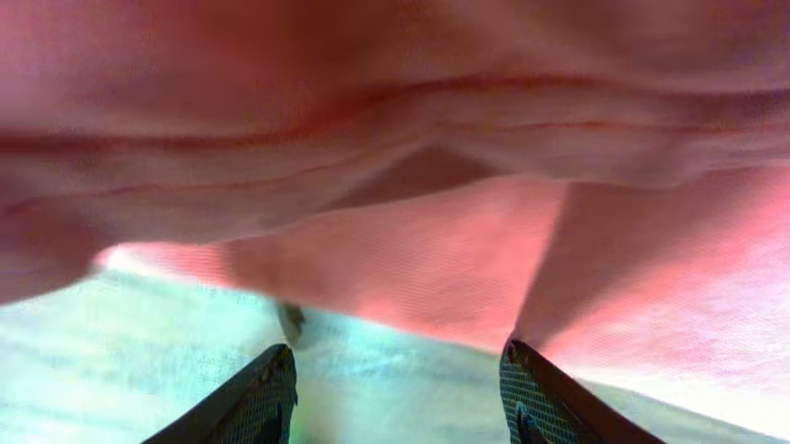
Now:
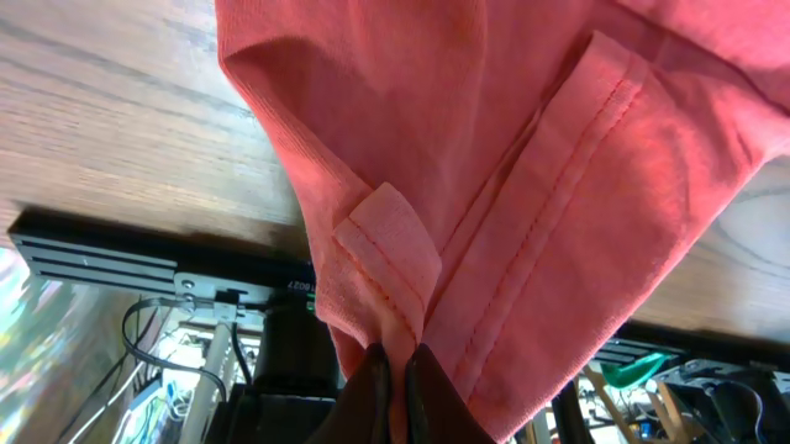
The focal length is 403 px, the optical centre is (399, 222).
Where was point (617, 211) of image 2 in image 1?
out of view
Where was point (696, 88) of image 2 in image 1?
out of view
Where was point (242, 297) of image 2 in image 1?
out of view
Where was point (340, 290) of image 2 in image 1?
moved
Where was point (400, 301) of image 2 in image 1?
moved
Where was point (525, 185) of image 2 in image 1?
out of view
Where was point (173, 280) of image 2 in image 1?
out of view
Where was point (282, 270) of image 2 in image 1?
out of view
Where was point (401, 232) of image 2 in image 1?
moved
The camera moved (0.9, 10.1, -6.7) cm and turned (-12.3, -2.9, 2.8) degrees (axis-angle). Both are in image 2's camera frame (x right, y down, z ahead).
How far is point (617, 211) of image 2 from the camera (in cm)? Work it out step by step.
In image 1: out of view, so can't triangulate
Depth by eye ≈ 21.6 cm
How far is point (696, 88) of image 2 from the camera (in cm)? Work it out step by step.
In image 1: out of view, so can't triangulate
Depth by eye ≈ 19.6 cm
